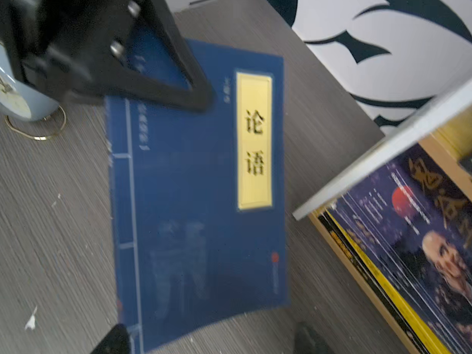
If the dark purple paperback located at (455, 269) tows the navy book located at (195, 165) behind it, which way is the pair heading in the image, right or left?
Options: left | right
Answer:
right
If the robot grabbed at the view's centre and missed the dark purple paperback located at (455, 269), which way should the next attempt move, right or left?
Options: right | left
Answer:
right
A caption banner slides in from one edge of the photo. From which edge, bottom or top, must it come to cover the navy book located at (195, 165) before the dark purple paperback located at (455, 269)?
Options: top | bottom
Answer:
top
